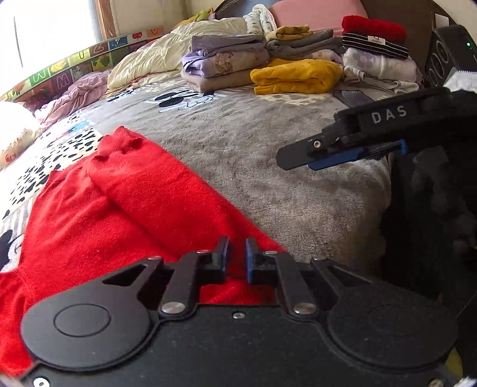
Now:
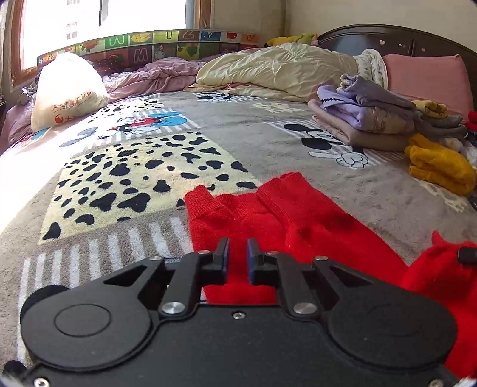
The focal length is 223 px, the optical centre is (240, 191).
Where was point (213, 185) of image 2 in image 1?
[82, 155]
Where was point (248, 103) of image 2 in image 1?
[142, 91]
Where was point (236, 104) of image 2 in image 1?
[133, 96]
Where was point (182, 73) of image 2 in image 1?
[96, 85]
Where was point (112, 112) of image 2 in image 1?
[45, 137]
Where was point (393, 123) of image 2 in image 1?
[241, 59]
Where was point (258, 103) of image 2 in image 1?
[150, 88]
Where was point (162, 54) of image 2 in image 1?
[81, 73]
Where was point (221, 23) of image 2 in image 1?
[125, 27]
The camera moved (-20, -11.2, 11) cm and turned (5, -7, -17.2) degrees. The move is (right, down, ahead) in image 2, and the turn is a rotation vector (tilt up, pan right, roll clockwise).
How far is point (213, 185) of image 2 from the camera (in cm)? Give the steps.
Match in image 1: (82, 155)
Lens distortion: too large to triangulate
Depth by eye ≈ 28.5 cm
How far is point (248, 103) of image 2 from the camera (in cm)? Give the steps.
Match in image 1: (142, 91)
Lens distortion: too large to triangulate
Depth by eye ≈ 74.6 cm
